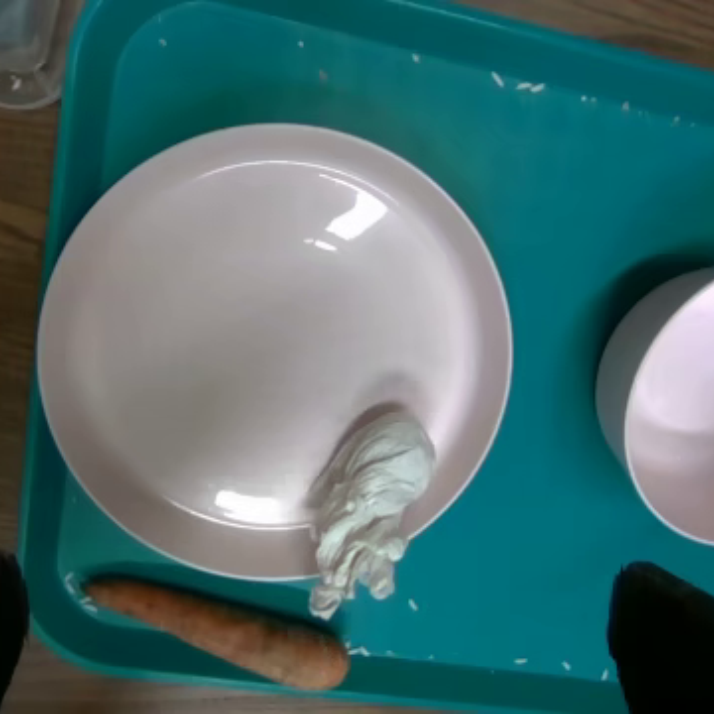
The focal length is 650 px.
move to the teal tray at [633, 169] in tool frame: 13.1 cm right, 2.6 cm up and 20.5 cm forward.
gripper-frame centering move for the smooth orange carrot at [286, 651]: 1.5 cm left and 17.2 cm down.
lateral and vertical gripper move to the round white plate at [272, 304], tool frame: 1.9 cm left and 2.4 cm down.
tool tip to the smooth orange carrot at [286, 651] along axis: 13.0 cm.
